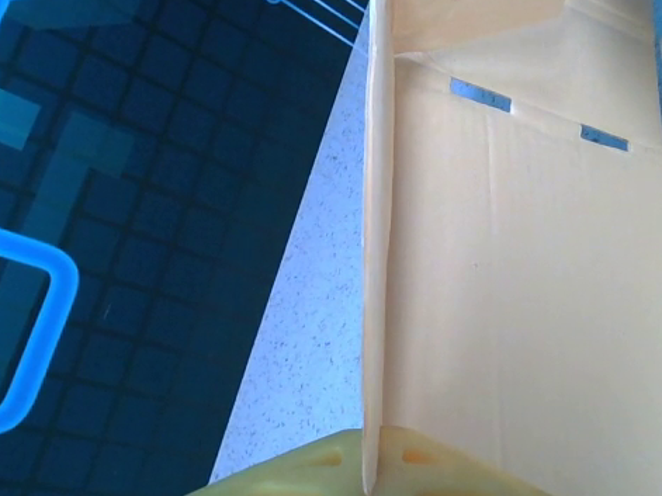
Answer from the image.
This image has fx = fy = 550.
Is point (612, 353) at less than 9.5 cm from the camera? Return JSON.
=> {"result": false}
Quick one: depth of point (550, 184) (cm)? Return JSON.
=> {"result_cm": 14.2}
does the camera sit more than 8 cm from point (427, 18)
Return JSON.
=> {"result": true}
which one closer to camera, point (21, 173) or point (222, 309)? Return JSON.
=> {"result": "point (21, 173)"}
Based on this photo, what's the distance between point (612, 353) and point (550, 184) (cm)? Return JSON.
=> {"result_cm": 4.6}
